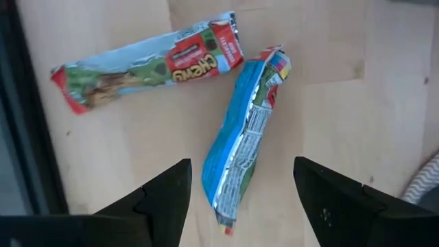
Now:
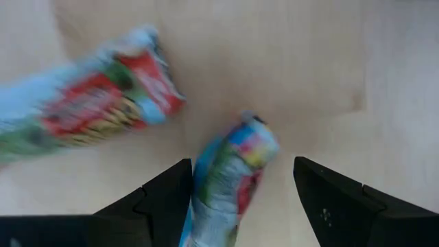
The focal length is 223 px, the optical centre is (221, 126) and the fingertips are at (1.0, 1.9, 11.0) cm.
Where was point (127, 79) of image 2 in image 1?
[213, 41]
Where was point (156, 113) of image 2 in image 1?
[225, 65]
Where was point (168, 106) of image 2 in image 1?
[233, 61]
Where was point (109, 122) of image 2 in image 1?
[199, 67]
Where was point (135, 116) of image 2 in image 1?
[214, 65]
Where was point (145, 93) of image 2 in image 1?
[222, 52]
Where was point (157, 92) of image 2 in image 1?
[229, 51]
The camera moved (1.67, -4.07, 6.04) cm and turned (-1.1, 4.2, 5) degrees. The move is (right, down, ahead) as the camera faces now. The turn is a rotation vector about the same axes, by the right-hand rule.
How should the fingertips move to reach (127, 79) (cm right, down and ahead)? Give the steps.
Same point in image 1: (213, 41)
Lens distortion: small
Corrected for the turn = (213, 41) rotated by (1.1, -4.2, -5) degrees = (189, 37)
Shift in x = 189 - 127 = 62 px
Pixels from centre = 189 - 221 = -32 px
Depth = (focal length · move right - pixels from centre · move ahead) / shift = (223 · 1.67 - (-32) · 6.04) / 62 = (372.41 - (-193.28)) / 62 = 565.69 / 62 = 9.1 cm
Right of the camera = (x - centre x) · depth / focal length = (127 - 221) · 9.1 / 223 = -3.8 cm
Down from the camera = (y - centre y) · depth / focal length = (79 - 126) · 9.1 / 223 = -1.9 cm
Offset = (right, down, depth) - fingertips = (-3.8, -1.9, 9.1) - (1.0, 1.9, 11.0) = (-4.8, -3.8, -1.9) cm
Would closing now pinch that exact spot? no
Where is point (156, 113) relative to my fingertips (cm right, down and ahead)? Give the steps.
Same point in image 1: (225, 65)
Lens distortion: small
Corrected for the turn = (225, 65) rotated by (1.1, -4.2, -5) degrees = (203, 61)
Shift in y = 61 - 113 = -52 px
Pixels from centre = 61 - 126 = -65 px
Depth = (focal length · move down - pixels from centre · move ahead) / shift = (223 · (-4.07) - (-65) · 6.04) / (-52) = (-907.61 - (-392.6)) / (-52) = -515.01 / (-52) = 9.9 cm
Right of the camera = (x - centre x) · depth / focal length = (156 - 221) · 9.9 / 223 = -2.9 cm
Down from the camera = (y - centre y) · depth / focal length = (113 - 126) · 9.9 / 223 = -0.6 cm
Offset = (right, down, depth) - fingertips = (-2.9, -0.6, 9.9) - (1.0, 1.9, 11.0) = (-3.9, -2.5, -1.1) cm
Would closing now pinch that exact spot? no
